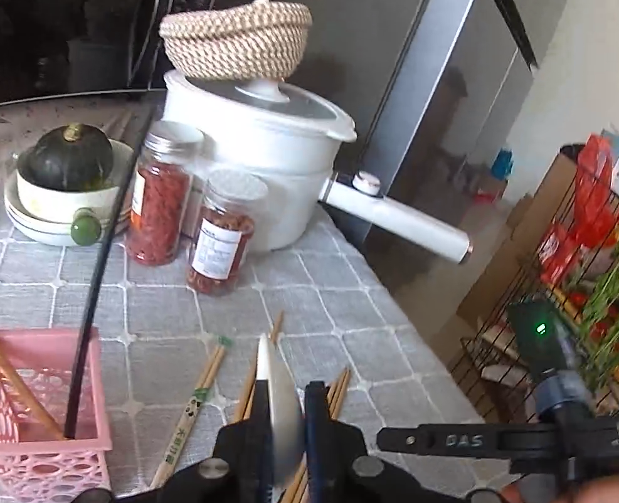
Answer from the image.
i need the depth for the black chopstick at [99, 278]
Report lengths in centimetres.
18.4 centimetres

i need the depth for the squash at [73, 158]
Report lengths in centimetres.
34.1 centimetres

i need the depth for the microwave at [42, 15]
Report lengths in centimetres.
32.7 centimetres

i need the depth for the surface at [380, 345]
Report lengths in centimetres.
41.6 centimetres

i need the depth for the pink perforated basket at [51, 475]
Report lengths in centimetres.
14.4 centimetres

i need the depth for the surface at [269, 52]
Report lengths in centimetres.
36.7 centimetres

